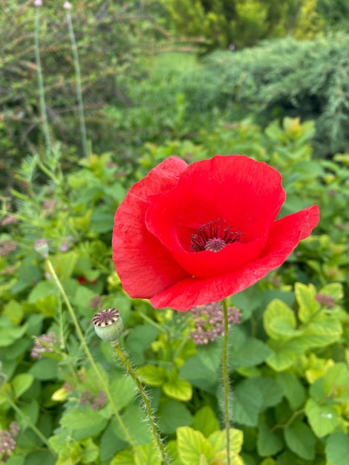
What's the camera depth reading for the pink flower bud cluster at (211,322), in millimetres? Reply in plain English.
The pink flower bud cluster at (211,322) is at a depth of 274 mm.

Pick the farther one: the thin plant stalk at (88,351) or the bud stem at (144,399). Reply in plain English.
Checking the thin plant stalk at (88,351) against the bud stem at (144,399), the farther from the camera turns out to be the thin plant stalk.

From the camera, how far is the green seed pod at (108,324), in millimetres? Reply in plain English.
The z-distance from the camera to the green seed pod at (108,324) is 191 mm.

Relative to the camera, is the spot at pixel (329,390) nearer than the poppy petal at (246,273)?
No

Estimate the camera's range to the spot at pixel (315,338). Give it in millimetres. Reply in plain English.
The depth at the spot at pixel (315,338) is 339 mm.

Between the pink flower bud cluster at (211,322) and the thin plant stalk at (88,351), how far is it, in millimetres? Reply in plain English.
The actual distance between the thin plant stalk at (88,351) and the pink flower bud cluster at (211,322) is close to 67 mm.

